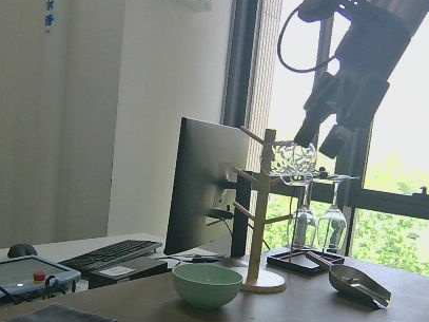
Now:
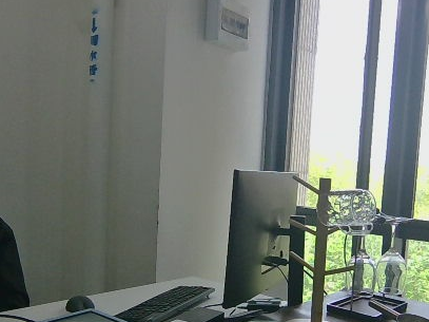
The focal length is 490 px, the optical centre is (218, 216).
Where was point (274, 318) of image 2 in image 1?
[214, 265]
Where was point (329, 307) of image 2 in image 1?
[269, 259]
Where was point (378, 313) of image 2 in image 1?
[315, 264]
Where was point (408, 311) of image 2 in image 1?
[343, 264]
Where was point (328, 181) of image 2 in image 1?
[273, 131]
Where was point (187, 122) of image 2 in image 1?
[145, 80]
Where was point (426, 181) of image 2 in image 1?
[377, 153]
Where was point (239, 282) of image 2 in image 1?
[182, 231]
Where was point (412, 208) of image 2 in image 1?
[363, 175]
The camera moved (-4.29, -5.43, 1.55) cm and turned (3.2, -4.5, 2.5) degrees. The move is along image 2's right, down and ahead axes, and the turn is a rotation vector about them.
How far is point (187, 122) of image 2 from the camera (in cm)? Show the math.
In image 1: (145, 80)
Lens distortion: small
Without the rotation = (145, 80) rotated by (-3.2, 4.5, -2.5) degrees = (180, 113)
Shift in y = 113 - 122 = -9 px, too small to triangulate
Estimated depth ≈ 270.4 cm
